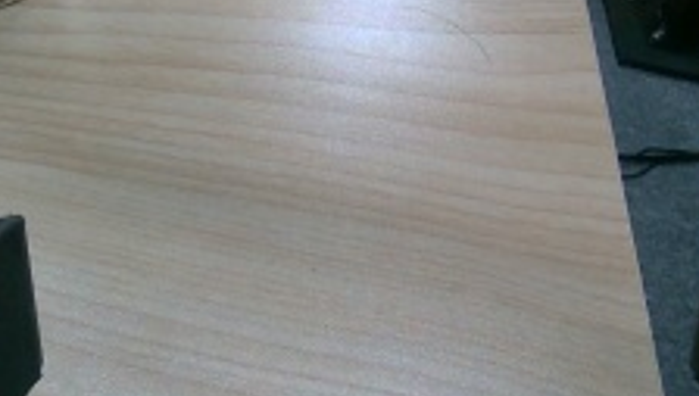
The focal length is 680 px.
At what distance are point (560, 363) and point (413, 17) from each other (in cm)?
10.1

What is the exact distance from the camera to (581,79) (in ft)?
0.599

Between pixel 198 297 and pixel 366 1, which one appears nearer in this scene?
pixel 198 297

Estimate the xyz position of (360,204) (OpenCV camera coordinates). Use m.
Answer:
(0.002, 0.001, 0.143)

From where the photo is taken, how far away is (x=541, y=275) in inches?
5.51

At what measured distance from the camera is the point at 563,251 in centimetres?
14.6

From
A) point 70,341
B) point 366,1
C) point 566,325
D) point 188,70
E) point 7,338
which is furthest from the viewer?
point 366,1

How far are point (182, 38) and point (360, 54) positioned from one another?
1.75 inches

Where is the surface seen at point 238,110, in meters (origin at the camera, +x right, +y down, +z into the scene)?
(-0.025, -0.020, 0.152)

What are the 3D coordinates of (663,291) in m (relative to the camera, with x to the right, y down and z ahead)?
(0.450, 0.135, 1.004)

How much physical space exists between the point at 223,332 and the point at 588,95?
115mm

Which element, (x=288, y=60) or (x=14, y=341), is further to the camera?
(x=288, y=60)

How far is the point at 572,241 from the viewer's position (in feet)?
0.484

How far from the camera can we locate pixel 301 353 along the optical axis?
11.9 centimetres

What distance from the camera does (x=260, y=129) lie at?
15.0 centimetres

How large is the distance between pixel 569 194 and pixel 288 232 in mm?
65

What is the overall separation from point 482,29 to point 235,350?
0.116 meters

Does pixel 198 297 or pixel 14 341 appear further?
pixel 198 297

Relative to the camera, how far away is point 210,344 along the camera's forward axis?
117mm

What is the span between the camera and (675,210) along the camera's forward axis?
1.108 m

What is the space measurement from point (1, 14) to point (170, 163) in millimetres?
62

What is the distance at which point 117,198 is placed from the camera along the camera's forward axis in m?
0.131

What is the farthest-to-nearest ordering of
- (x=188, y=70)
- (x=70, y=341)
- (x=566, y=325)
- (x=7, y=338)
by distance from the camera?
(x=188, y=70) → (x=566, y=325) → (x=70, y=341) → (x=7, y=338)
